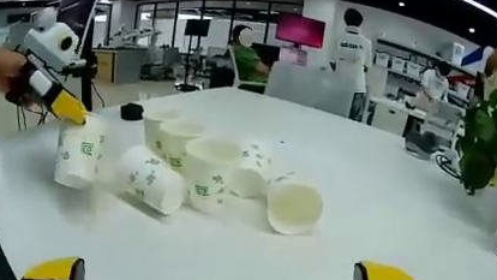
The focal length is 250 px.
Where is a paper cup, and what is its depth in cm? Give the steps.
Location: (145, 176)
Endpoints: (121, 157), (181, 206)
Size in the image = √((181 - 121)² + (206 - 157)²) = 77 px
Real size ≈ 10.3 cm
Depth = focal length · real size / size in the image = 250 · 10.3 / 77 = 33.4 cm
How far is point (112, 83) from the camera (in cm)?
426.5
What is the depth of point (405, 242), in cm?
28.1
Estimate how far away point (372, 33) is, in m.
3.762
